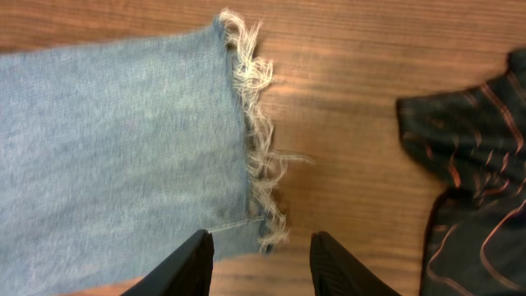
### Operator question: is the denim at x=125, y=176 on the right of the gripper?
no

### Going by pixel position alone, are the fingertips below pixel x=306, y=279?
no

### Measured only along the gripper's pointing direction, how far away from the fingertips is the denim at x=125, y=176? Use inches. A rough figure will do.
approximately 3 inches

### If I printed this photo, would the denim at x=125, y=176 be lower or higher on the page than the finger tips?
higher

